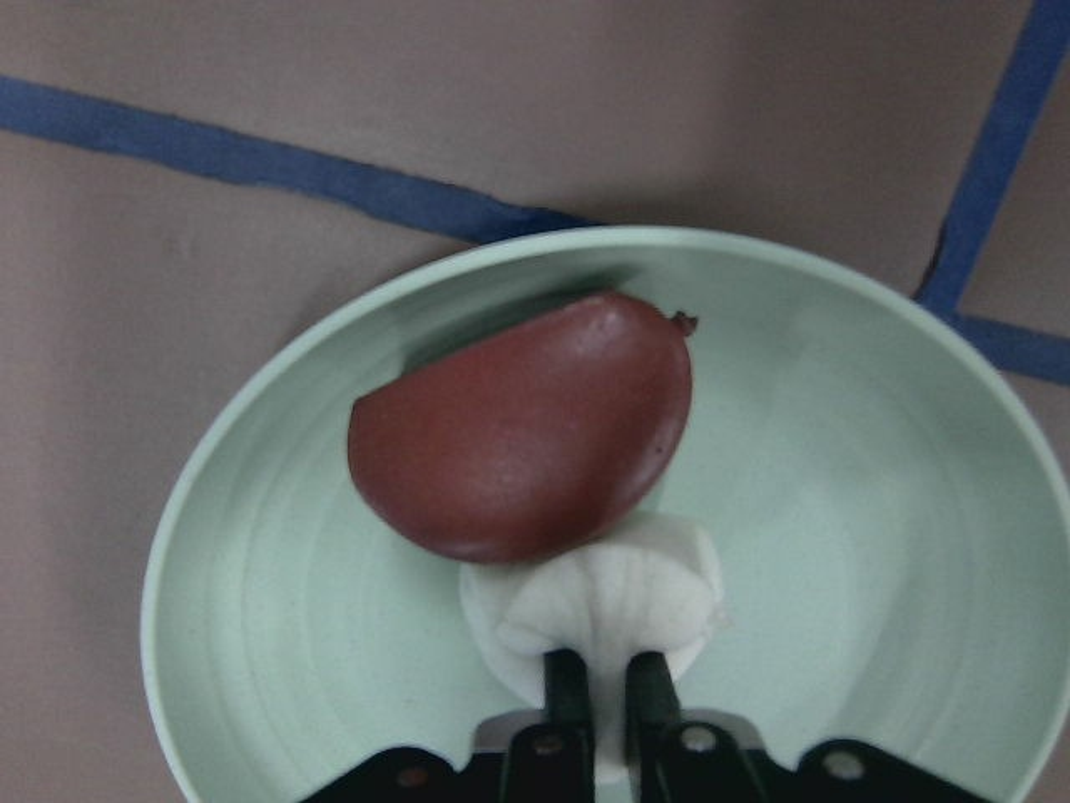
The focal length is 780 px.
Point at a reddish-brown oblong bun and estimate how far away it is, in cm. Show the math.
Location: (504, 452)
Edges: (374, 511), (689, 371)
Apparent size = √((689 − 374)² + (511 − 371)²) = 345 px
True size ≈ 6.3 cm
Depth = focal length × true size / apparent size = 780 × 6.3 / 345 = 14.2 cm
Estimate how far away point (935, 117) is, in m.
0.151
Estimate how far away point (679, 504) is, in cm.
17.6
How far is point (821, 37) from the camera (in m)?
0.146
